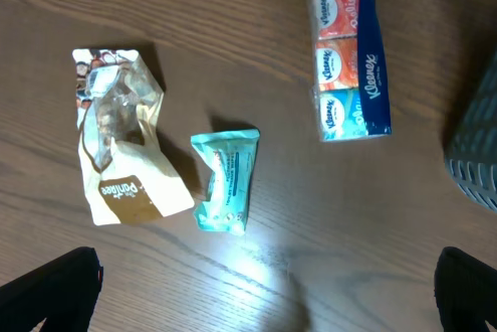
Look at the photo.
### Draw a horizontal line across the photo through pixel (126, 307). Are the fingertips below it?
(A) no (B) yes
A

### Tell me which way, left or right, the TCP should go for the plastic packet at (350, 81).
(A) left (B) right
B

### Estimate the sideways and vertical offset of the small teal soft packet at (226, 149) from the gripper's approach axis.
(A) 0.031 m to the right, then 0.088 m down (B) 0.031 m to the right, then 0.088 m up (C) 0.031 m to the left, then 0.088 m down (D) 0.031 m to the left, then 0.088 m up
C

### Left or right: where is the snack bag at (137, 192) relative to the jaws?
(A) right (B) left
B

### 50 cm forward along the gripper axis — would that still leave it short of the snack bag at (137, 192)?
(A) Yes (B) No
B

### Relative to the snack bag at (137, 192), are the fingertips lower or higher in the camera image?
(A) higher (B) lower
B

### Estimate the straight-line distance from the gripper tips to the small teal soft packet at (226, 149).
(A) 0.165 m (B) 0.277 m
B

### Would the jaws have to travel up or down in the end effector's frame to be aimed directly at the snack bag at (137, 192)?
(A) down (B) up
A

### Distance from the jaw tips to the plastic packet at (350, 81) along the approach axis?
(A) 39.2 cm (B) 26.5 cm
B

